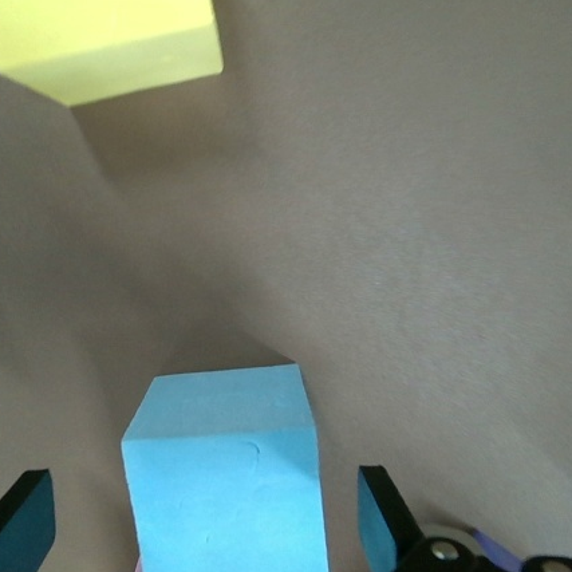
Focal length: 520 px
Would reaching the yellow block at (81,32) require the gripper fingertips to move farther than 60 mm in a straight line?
Yes.

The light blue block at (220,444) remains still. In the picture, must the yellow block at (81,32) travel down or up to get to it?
down

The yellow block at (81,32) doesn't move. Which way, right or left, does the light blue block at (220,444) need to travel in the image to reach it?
left

